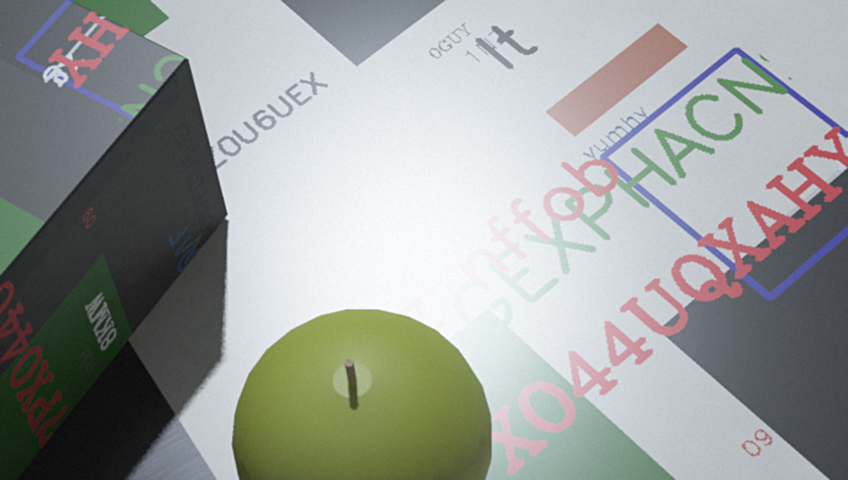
camera depth of pixel x=568, y=179: 67.7 cm
estimated 3D distance, pixel x=293, y=7 to pixel x=118, y=204: 14.3 cm
pixel x=643, y=49 depth (from camera): 70.4 cm
further back: pixel x=413, y=357 or pixel x=286, y=86: pixel x=286, y=86
